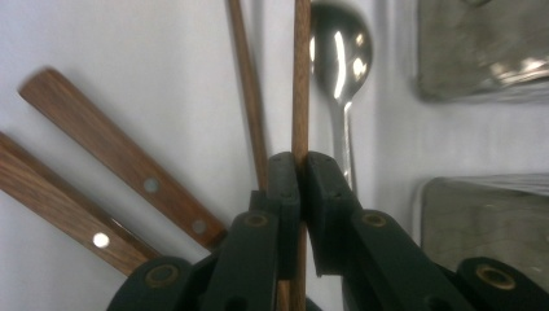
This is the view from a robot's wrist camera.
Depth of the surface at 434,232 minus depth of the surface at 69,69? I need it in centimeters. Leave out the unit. 2.0
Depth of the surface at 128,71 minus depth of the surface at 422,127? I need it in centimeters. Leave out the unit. -2.8
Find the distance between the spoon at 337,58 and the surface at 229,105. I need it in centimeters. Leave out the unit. 5.9
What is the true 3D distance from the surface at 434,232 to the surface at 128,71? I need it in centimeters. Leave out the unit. 16.4
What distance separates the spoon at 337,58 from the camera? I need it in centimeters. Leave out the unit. 14.1
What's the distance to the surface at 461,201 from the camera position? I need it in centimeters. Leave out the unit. 12.6
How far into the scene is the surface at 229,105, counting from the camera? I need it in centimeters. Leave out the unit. 13.3
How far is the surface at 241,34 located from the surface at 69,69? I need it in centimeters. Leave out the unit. 7.6
